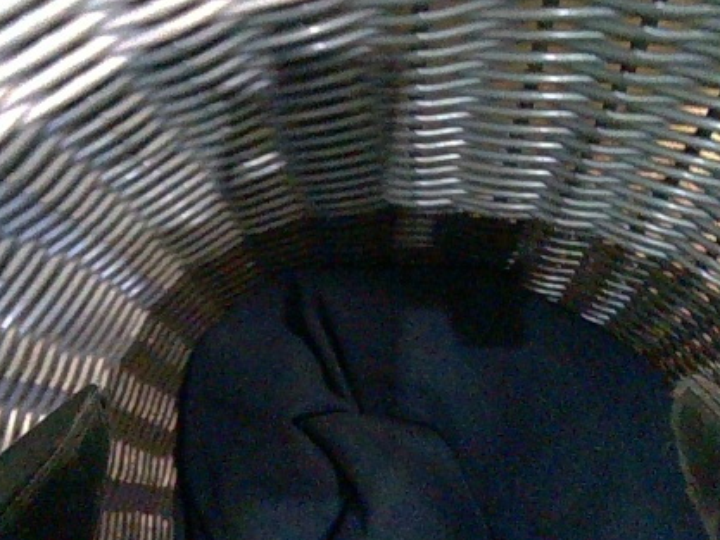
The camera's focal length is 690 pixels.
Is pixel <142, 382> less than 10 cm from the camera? no
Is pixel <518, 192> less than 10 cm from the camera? no
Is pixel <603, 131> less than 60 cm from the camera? yes
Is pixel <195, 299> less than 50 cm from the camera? yes
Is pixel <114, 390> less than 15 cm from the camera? no
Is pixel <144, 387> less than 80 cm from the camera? yes
